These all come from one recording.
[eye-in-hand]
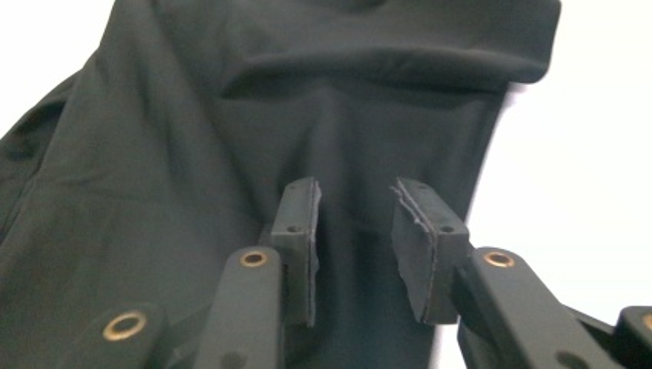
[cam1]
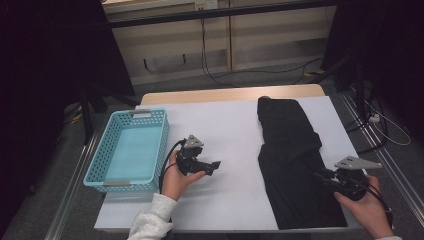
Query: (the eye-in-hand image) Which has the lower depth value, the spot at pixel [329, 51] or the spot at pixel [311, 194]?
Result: spot at pixel [311, 194]
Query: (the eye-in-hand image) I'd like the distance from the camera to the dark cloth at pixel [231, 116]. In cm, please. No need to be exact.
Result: 17
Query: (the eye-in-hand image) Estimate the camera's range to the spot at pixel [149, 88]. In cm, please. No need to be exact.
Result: 18
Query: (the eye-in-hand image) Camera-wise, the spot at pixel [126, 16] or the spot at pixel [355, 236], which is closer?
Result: spot at pixel [355, 236]
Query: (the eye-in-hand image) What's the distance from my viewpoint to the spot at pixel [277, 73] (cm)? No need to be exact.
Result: 18
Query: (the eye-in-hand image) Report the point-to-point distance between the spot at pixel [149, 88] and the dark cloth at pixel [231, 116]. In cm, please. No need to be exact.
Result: 5
